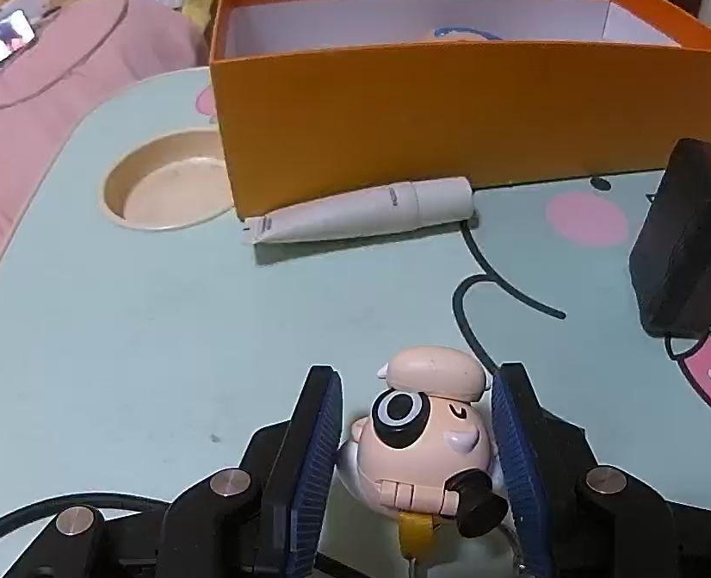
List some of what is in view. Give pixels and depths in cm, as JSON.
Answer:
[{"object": "table", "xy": [141, 331], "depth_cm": 16.9}, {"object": "orange box", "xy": [467, 114], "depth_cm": 18.2}, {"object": "cartoon figure keychain", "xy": [428, 450], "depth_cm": 9.7}, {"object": "white tube", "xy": [361, 212], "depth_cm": 18.4}]

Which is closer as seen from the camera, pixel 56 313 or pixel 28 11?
pixel 56 313

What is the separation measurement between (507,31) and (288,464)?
28.6cm

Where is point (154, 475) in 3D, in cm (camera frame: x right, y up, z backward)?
(-5.7, -5.2, -13.5)

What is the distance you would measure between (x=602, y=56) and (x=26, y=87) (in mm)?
600

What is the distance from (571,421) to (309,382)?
8.0 centimetres

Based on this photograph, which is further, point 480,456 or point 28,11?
point 28,11

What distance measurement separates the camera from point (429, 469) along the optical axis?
9.7cm

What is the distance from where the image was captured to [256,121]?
6.72 inches

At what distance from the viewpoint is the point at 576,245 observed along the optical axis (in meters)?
0.191

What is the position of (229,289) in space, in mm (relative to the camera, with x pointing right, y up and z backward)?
(-44, 0, -181)

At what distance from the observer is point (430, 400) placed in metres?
0.105

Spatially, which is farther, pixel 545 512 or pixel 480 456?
pixel 480 456

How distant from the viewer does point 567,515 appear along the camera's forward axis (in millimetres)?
71

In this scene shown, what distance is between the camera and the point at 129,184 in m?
0.241

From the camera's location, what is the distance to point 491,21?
0.901 ft

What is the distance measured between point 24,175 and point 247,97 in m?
0.327

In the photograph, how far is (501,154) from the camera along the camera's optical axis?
20.1 cm
